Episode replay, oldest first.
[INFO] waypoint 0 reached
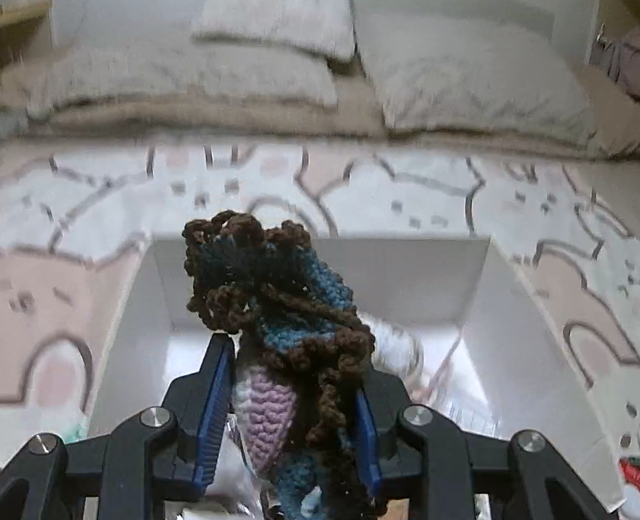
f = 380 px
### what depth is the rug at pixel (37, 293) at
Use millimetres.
365 mm or so.

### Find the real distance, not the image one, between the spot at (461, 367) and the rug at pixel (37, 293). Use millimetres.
Best guess: 483 mm.

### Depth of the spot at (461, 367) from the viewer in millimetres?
Around 360 mm.

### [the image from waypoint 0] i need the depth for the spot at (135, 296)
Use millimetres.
Approximately 251 mm.

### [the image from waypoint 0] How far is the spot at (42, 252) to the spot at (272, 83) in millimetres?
I get 551 mm.

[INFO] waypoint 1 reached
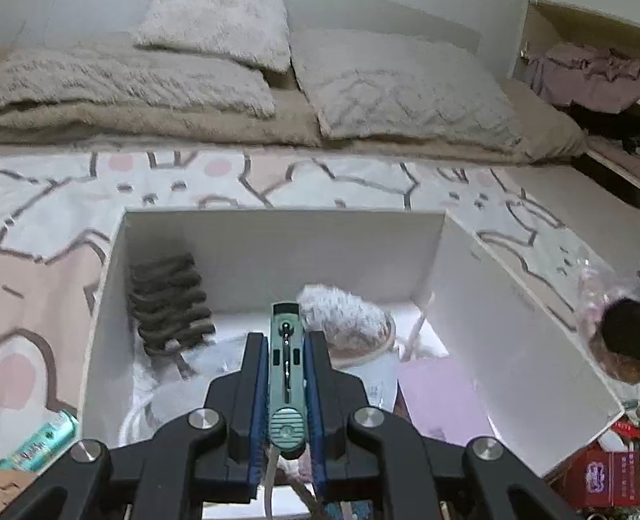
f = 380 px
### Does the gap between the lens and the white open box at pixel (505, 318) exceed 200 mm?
Yes

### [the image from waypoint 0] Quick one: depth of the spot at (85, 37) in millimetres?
Roughly 892 mm.

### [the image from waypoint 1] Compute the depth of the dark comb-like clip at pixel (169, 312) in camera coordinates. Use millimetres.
It's about 285 mm away.

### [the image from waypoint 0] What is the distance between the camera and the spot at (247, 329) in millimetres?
It's 104 mm away.

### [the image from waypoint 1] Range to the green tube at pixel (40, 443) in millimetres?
The depth is 201 mm.

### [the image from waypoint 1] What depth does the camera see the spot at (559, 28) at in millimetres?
That's 1263 mm.

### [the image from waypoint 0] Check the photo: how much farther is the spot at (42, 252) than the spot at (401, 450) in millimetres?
The spot at (42, 252) is 341 mm farther back.

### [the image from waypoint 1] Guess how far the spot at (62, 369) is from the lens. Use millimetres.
Roughly 264 mm from the viewpoint.

